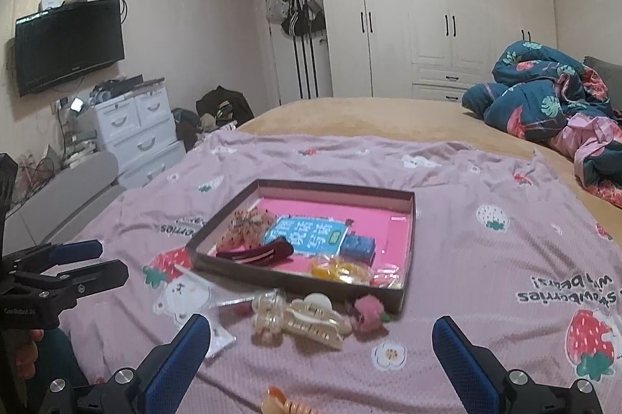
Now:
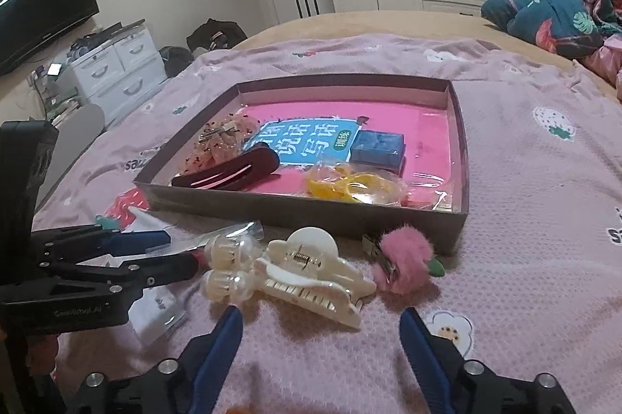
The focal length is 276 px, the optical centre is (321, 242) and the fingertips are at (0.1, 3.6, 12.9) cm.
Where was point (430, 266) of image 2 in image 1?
[381, 316]
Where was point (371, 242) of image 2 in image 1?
[349, 304]
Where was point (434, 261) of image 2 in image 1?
[384, 314]
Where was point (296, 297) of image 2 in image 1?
[306, 332]
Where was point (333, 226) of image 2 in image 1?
[329, 293]
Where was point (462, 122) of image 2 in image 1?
[414, 229]
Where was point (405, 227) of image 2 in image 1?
[369, 296]
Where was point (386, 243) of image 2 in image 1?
[357, 304]
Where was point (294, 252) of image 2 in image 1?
[308, 306]
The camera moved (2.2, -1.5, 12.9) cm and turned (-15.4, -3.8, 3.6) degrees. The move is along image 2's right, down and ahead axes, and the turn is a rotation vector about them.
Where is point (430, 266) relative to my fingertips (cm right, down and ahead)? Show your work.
Same point in image 1: (381, 316)
Lens distortion: small
Without the rotation = (381, 316) rotated by (15.4, 3.8, -3.6) degrees = (400, 236)
Disparity in x = 400 - 430 = -30 px
Pixels from centre = 400 - 321 = 79 px
Depth = (focal length · move right - pixels from centre · move ahead) / disparity = (276 · 2.2 - 79 · 12.9) / (-30) = (607.2 - 1019.1) / (-30) = -411.9 / (-30) = 13.7 cm
Right of the camera ≈ 5.8 cm
Down from the camera ≈ 1.3 cm
Offset = (right, down, depth) - fingertips = (5.8, 1.3, 13.7) - (0.1, 3.6, 12.9) = (5.7, -2.3, 0.8) cm
Is that point where the fingertips would close? no
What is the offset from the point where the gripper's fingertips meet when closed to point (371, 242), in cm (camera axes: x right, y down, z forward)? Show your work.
Same point in image 1: (349, 304)
Lens distortion: too large to triangulate
Depth ≈ 16.9 cm
Right of the camera = (x - centre x) · depth / focal length = (371 - 321) · 16.9 / 276 = 3.1 cm
Down from the camera = (y - centre y) · depth / focal length = (242 - 242) · 16.9 / 276 = 0.0 cm
Offset = (right, down, depth) - fingertips = (3.1, 0.0, 16.9) - (0.1, 3.6, 12.9) = (3.0, -3.6, 4.0) cm
Is that point where the fingertips would close? no
